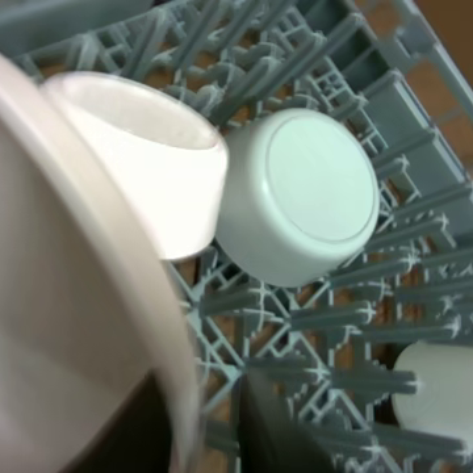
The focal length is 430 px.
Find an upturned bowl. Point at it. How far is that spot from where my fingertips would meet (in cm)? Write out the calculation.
Where the fingertips would meet: at (203, 391), depth ≈ 9.5 cm
Upturned bowl: at (312, 189), depth ≈ 24.7 cm
Forward = object depth − fingertip depth = 24.7 − 9.5 = 15.2 cm
Right of the fingertips ≈ 6.3 cm
Down from the fingertips ≈ -6.1 cm
Total distance = √(forward² + right² + down²) = √(15.2² + 6.3² + (-6.1)²) = 17.5 cm
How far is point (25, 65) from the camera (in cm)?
25.5
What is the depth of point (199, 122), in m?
0.218
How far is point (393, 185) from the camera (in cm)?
40.5
